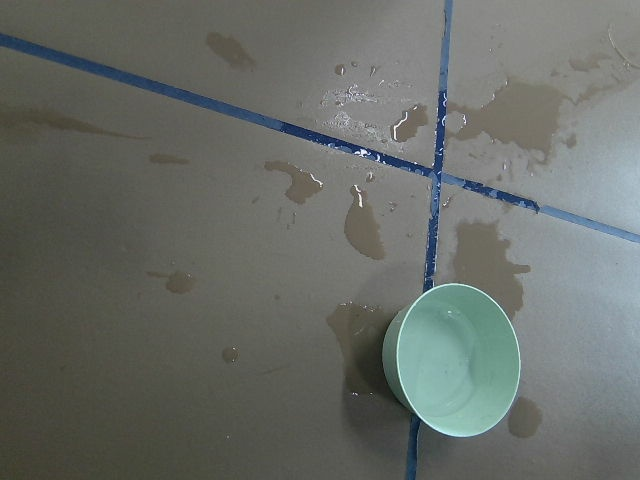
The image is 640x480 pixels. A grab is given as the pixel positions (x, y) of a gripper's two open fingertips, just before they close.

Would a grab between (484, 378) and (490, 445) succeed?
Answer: No

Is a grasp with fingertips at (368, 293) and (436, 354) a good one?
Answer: Yes

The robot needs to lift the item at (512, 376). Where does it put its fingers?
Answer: [[437, 275], [438, 325]]

